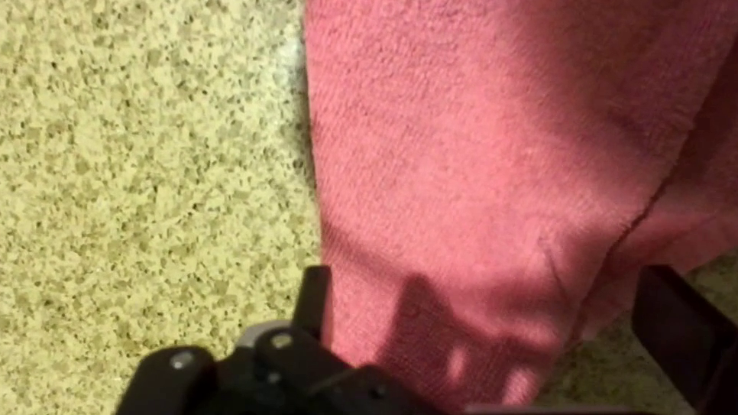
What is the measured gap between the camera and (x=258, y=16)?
0.24 metres

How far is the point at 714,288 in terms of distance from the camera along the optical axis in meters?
0.21

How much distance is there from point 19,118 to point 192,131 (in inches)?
3.65

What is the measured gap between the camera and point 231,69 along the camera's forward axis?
0.812 ft

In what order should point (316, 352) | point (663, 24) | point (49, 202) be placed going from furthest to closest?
point (49, 202), point (663, 24), point (316, 352)

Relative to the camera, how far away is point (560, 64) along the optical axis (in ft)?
0.68

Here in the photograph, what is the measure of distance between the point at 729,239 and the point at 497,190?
8.5cm

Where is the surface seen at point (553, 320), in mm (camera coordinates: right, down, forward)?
(70, 43, 208)

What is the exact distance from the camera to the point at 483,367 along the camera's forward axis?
0.22 meters

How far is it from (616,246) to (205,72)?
0.18 m

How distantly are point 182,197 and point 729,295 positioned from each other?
0.23m

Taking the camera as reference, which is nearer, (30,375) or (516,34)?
(516,34)

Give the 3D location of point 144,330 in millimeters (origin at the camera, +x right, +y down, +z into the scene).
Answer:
(-108, 59, 270)

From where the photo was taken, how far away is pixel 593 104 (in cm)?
20.4

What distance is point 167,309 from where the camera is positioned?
0.27 m

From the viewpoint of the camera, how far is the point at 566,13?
20.6cm

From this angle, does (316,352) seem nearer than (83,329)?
Yes

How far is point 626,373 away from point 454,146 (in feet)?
0.37

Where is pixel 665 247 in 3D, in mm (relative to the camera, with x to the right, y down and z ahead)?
(111, 15, 207)

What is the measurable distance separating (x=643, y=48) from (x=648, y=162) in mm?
41

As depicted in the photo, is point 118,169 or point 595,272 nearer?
point 595,272

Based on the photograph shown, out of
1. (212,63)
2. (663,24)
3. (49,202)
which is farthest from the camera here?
(49,202)

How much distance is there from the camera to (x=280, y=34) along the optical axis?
0.790 ft
